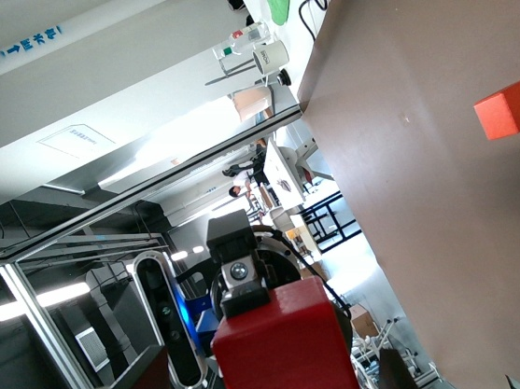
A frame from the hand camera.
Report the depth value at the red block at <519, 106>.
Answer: 38.6 cm
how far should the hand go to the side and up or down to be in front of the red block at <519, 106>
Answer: Right 24.9 cm; up 16.1 cm
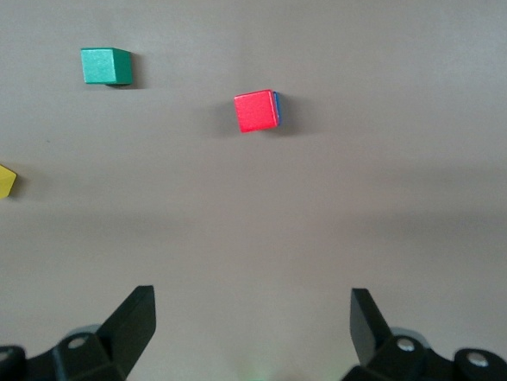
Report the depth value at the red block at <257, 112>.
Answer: 44.7 cm
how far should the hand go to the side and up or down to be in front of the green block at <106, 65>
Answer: Left 23.3 cm; up 18.0 cm
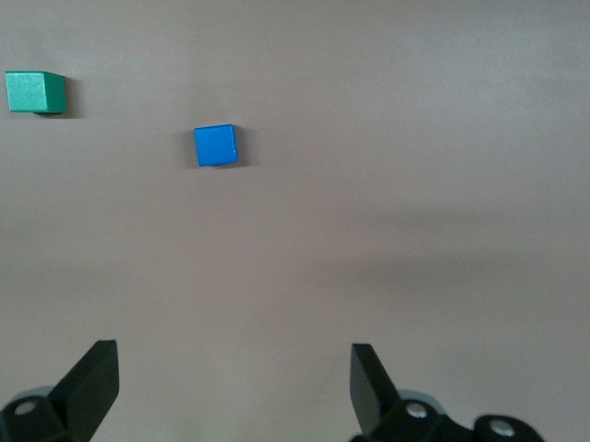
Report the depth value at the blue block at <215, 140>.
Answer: 50.9 cm
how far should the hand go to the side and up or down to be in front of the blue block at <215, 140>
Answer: Left 4.9 cm; up 10.6 cm
